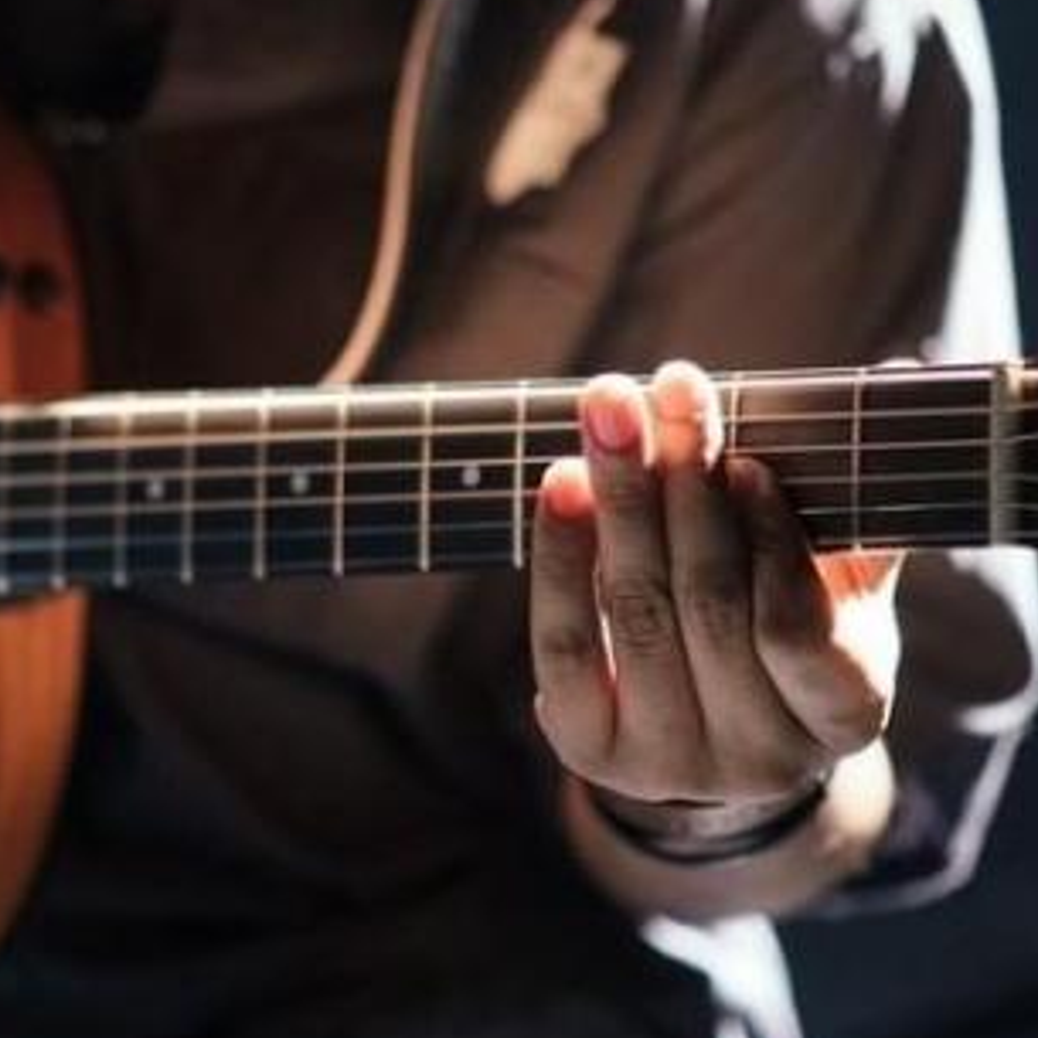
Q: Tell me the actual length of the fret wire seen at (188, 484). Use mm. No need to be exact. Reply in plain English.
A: The real-world length of the fret wire seen at (188, 484) comes to approximately 54 mm.
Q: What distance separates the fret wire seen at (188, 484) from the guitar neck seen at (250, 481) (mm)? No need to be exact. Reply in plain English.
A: In the real scene, the fret wire seen at (188, 484) and the guitar neck seen at (250, 481) are separated by 26 mm, point to point.
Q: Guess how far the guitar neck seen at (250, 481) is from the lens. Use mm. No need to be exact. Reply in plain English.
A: As far as I can tell, the guitar neck seen at (250, 481) is 1191 mm from the camera.
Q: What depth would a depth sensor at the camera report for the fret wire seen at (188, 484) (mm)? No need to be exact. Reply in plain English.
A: From the viewpoint of this photo, the fret wire seen at (188, 484) is 1209 mm away.
